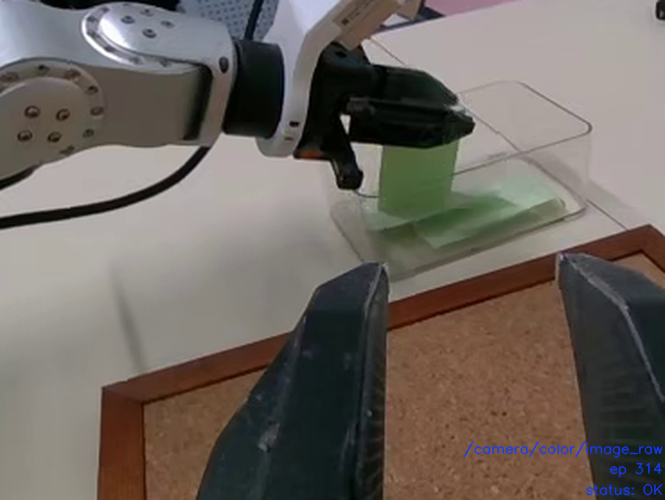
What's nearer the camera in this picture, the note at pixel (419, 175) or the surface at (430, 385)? surface at (430, 385)
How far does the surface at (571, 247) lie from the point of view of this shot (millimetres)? 385
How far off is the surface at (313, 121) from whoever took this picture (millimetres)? 342
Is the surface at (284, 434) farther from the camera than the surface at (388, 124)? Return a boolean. false
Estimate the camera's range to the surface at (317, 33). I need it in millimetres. 312
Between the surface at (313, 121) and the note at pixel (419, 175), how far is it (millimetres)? 84
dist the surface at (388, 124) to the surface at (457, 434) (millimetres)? 161
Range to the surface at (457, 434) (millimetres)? 282
